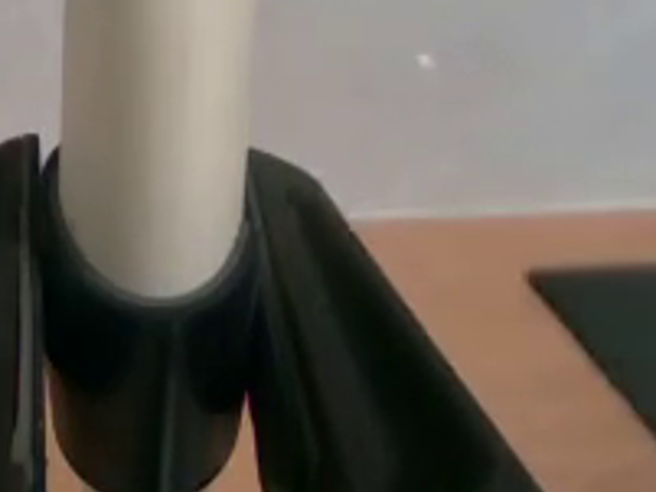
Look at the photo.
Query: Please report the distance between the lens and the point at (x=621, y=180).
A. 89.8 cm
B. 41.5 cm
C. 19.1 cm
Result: A.
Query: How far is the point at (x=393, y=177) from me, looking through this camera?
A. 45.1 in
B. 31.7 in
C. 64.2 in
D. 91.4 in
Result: B.
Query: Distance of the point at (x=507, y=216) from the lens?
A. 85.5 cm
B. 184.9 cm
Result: A.
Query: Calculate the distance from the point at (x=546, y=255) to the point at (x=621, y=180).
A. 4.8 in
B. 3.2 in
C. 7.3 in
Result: A.
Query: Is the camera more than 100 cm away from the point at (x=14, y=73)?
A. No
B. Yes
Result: A.
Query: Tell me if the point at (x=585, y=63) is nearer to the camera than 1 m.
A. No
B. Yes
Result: B.
